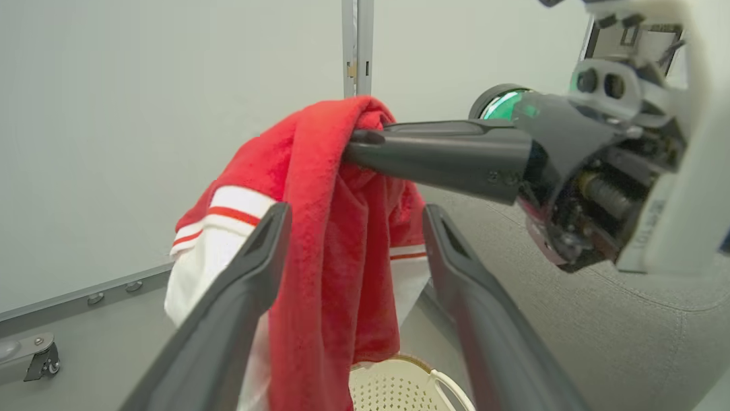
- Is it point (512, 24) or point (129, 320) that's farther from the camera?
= point (512, 24)
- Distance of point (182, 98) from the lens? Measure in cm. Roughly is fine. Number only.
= 68
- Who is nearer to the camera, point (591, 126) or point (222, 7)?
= point (591, 126)
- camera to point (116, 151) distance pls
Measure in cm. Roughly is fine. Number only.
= 65
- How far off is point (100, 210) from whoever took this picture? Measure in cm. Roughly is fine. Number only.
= 68
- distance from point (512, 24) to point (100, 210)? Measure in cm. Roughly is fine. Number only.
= 127
